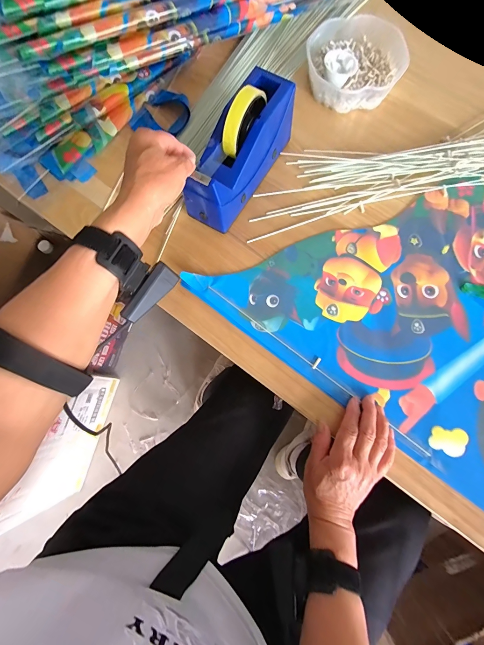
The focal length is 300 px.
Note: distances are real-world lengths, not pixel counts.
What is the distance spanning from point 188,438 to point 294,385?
16.1 cm

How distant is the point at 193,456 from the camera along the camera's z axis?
387mm

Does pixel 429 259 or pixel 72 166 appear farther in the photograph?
pixel 72 166

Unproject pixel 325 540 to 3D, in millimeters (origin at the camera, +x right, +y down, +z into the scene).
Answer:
(94, 244, 330)

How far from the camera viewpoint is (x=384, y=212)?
1.477 ft

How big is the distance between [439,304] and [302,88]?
1.408ft

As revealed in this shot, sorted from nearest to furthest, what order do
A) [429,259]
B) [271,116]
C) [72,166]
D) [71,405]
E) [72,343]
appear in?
[72,343] < [271,116] < [429,259] < [72,166] < [71,405]

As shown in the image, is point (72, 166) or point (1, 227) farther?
point (1, 227)

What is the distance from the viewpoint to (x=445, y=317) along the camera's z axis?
0.409 metres

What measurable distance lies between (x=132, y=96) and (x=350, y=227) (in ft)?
1.375

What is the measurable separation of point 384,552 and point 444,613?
0.613 ft

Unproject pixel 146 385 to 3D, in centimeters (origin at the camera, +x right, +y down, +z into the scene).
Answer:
(-29.0, 19.1, 89.7)

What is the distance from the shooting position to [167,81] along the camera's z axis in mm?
514

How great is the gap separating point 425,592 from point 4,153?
93.2cm

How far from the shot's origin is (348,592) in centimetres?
29.9

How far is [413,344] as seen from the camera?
1.323 ft

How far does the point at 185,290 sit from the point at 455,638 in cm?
58.6

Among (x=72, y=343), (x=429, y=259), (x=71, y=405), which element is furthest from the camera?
(x=71, y=405)

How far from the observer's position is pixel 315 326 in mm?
410

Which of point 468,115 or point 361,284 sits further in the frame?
point 468,115

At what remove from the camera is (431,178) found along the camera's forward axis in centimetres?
45.0

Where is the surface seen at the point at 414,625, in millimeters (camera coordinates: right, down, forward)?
(247, 434, 423)

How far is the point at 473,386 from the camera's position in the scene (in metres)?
0.389
